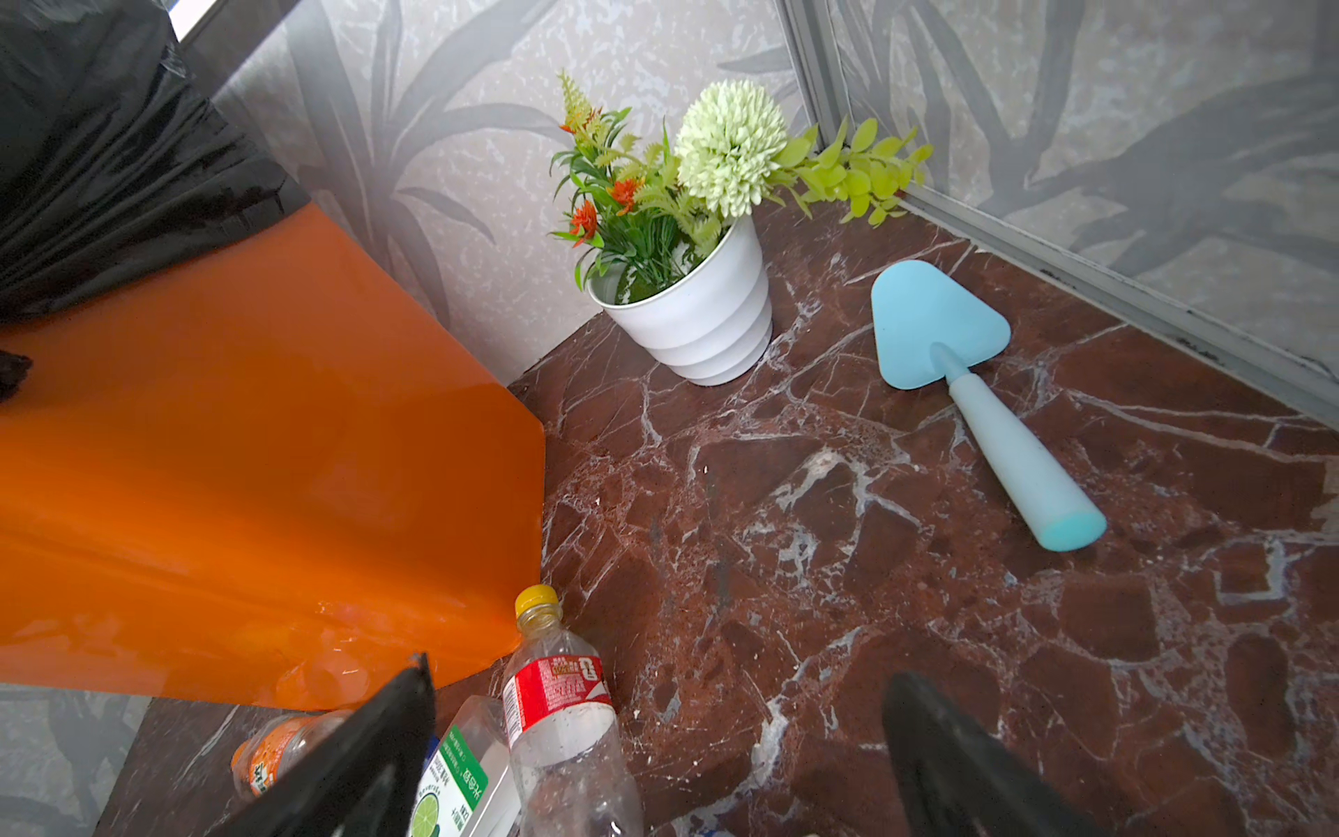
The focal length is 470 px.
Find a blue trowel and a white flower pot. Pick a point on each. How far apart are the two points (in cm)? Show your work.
Blue trowel: pixel (936, 329), depth ≈ 31.0 cm
White flower pot: pixel (704, 323), depth ≈ 33.0 cm
Difference in the image plane ≈ 15.2 cm
Depth difference = 33.0 - 31.0 = 2.0 cm
Total distance = sqrt(difference in the image plane^2 + depth difference^2) = sqrt(15.2^2 + 2.0^2) = 15.3 cm
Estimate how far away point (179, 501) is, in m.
0.205
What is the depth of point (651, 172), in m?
0.281
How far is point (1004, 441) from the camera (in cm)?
23.9
